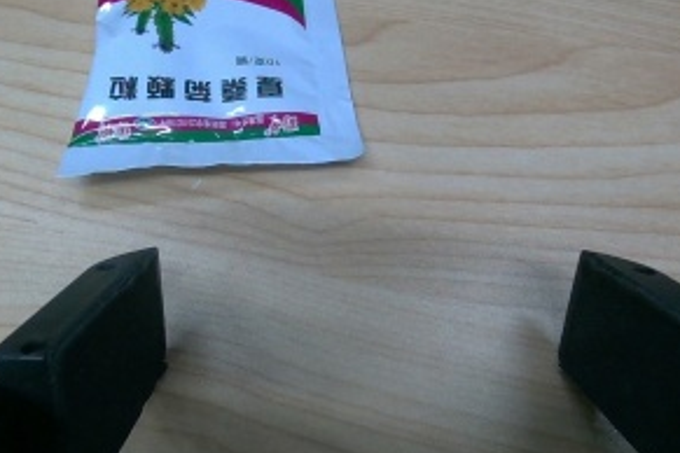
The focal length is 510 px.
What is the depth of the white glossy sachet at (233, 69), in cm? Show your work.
Physical size ≈ 6.6 cm
Endpoints: (89, 77), (344, 63)
Apparent size = √((344 - 89)² + (77 - 63)²) = 255 px
Distance = focal length × physical size / apparent size = 510 × 6.6 / 255 = 13.2 cm
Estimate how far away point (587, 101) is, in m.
0.13
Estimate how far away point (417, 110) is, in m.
0.13
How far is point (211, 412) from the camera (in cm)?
9.6
